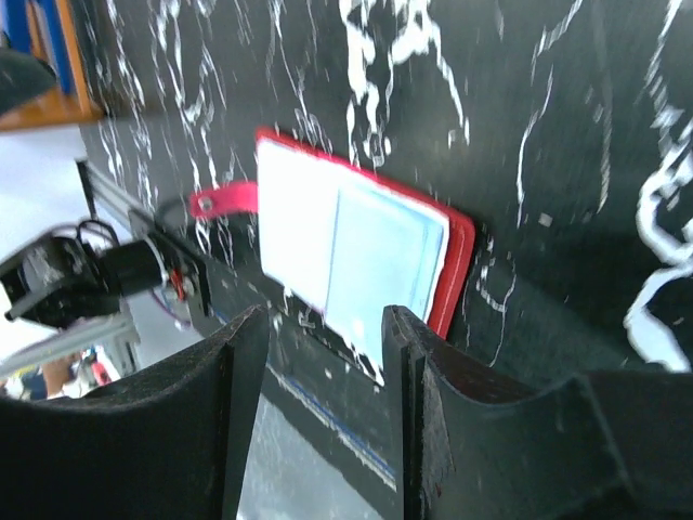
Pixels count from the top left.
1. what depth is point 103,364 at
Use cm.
approximately 102.2 cm
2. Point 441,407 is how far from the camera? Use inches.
approximately 2.9 in
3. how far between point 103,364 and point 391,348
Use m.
approximately 1.095 m
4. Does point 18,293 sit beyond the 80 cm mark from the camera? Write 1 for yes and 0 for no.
0
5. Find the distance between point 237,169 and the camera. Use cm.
approximately 31.1 cm
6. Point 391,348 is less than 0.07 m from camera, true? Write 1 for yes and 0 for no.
0
